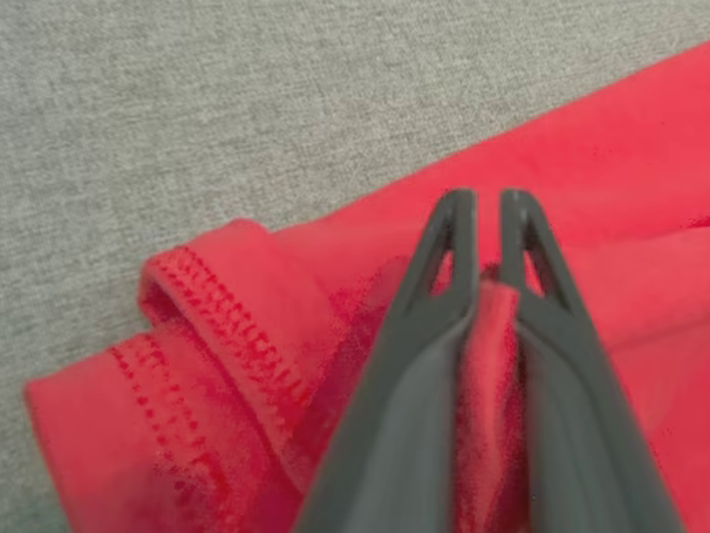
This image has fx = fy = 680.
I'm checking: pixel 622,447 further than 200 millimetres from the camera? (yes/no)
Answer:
No
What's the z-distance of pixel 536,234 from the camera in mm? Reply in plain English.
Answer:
The camera is 91 millimetres from pixel 536,234.
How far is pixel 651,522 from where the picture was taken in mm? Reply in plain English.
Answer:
Pixel 651,522 sits about 60 millimetres away.
